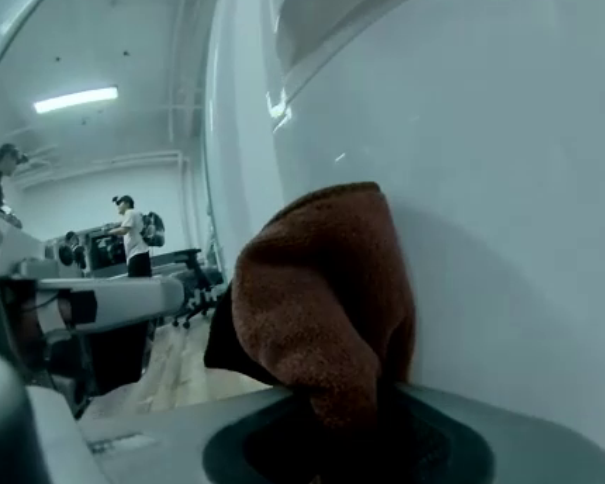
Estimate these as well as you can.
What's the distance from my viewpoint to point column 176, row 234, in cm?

400.7 centimeters

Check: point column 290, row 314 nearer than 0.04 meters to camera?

no

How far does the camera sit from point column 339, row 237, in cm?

9.4 centimeters

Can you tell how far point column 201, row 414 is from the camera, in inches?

2.2 inches

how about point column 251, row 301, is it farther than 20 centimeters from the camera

no

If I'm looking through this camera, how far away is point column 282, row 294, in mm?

86 millimeters

